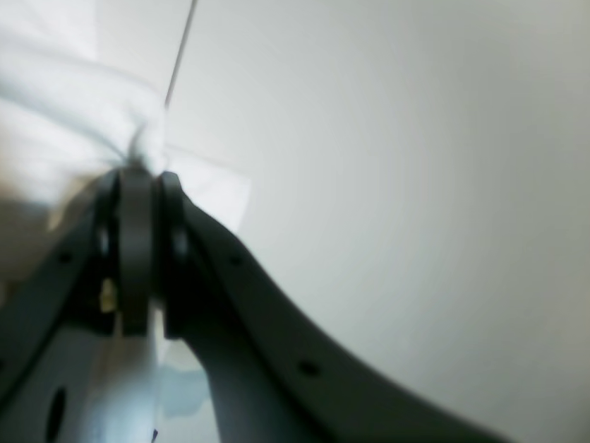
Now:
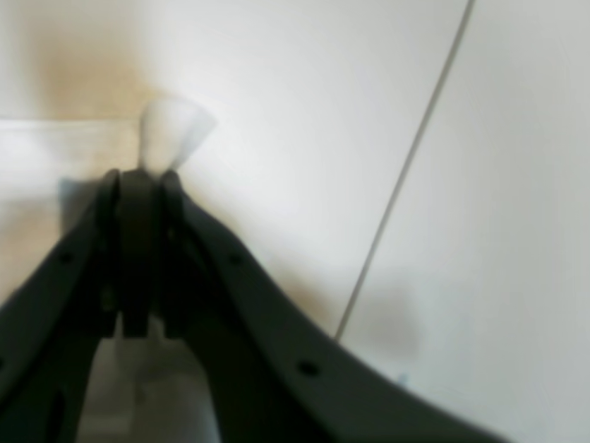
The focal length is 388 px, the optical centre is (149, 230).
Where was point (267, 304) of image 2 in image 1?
on the gripper
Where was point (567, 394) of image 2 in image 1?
[340, 91]
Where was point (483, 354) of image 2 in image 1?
[283, 52]
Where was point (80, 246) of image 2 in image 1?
on the gripper
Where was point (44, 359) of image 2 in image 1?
on the gripper
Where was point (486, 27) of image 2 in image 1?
out of view
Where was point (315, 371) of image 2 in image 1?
on the gripper
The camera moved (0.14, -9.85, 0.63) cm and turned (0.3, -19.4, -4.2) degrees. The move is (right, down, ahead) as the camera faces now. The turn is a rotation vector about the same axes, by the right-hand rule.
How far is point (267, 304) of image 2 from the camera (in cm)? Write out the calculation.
In image 1: it moves with the camera, so can't triangulate
Depth ~ 7.0 cm
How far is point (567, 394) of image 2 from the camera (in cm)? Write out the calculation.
In image 1: (340, 91)
Lens distortion: too large to triangulate
Depth ~ 11.6 cm
